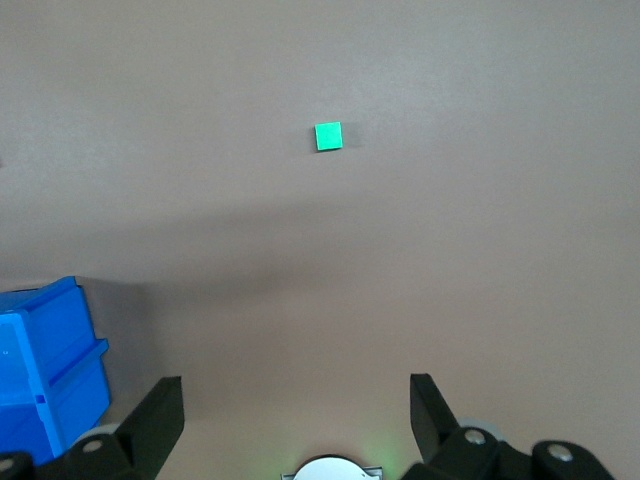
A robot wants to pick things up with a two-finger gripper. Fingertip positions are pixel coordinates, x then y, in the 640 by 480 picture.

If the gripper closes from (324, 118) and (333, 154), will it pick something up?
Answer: Yes

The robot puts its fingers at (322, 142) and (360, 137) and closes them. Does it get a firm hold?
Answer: No

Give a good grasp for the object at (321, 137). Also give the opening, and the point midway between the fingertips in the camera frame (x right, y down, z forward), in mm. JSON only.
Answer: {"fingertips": [[310, 138], [348, 134]], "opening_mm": 55, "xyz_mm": [9, -150, 554]}

